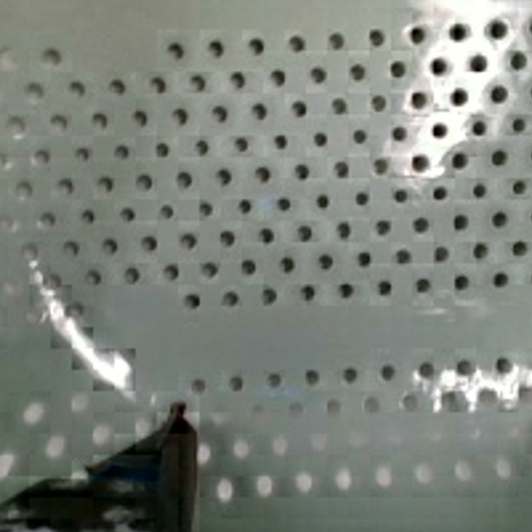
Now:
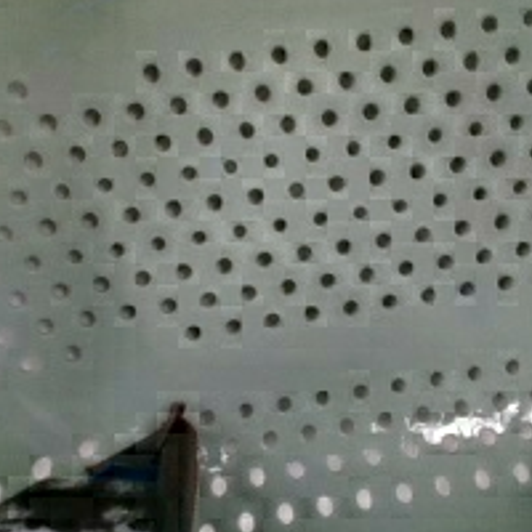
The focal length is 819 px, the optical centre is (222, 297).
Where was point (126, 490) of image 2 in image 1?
on the gripper
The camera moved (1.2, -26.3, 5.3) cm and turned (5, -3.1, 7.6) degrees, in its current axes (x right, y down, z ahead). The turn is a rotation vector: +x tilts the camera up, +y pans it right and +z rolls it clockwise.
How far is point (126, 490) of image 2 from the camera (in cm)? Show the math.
In image 1: it moves with the camera, so can't triangulate
Estimated depth ~ 12.1 cm
